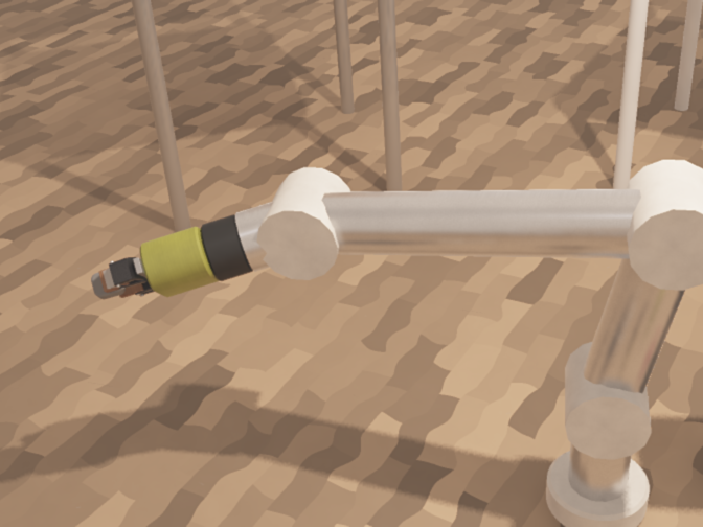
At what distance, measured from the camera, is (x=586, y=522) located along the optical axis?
1063 mm

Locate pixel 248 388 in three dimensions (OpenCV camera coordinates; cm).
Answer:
(-14.0, 17.0, 133.2)

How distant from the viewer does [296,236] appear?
3.350 feet

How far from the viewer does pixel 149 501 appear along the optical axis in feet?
3.841

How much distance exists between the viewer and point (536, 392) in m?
1.284

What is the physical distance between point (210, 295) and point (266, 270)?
0.103 metres

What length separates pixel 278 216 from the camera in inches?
39.82

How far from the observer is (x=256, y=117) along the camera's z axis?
6.803 feet

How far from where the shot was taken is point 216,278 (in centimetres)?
106.8

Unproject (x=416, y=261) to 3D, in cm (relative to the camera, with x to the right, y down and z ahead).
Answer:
(10.6, -0.3, 156.8)

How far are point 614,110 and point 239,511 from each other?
1.249 meters

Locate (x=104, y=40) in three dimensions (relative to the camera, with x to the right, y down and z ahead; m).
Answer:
(-0.635, -0.574, 2.529)

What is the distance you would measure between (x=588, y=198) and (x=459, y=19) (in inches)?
66.91

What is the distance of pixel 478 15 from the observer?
2.532 metres

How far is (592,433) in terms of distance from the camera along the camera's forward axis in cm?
100.2
